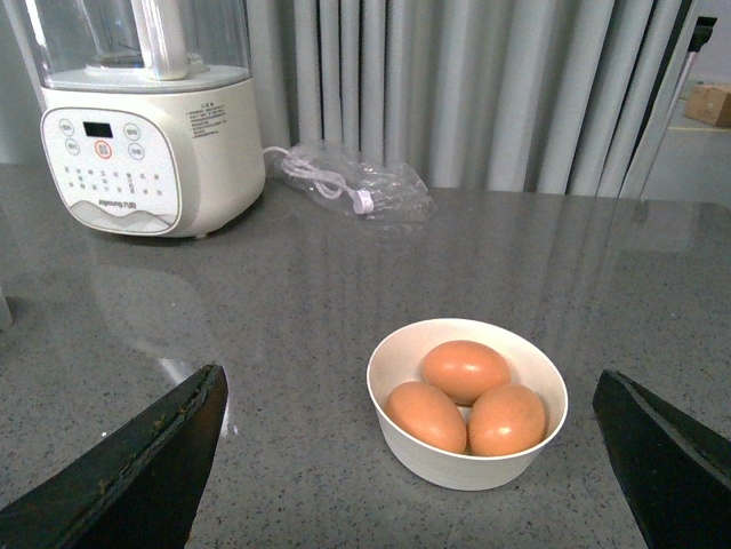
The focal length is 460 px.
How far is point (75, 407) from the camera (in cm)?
30.8
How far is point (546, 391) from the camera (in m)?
0.275
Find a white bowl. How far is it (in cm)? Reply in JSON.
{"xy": [396, 357], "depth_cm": 30.6}
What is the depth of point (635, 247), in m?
0.530
